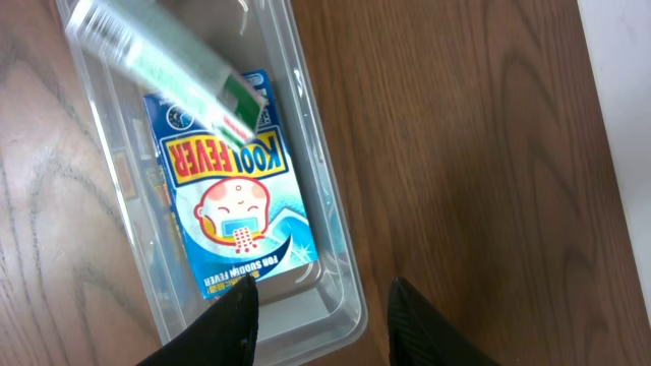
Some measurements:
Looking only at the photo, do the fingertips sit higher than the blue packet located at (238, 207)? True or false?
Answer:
False.
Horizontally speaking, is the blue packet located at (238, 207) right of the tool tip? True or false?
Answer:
False.
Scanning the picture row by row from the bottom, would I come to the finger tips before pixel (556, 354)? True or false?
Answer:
False.
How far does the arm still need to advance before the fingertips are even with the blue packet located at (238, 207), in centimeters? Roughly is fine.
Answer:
17 cm forward.
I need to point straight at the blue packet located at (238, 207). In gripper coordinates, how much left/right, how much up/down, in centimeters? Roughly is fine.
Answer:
7 cm left, then 6 cm down.
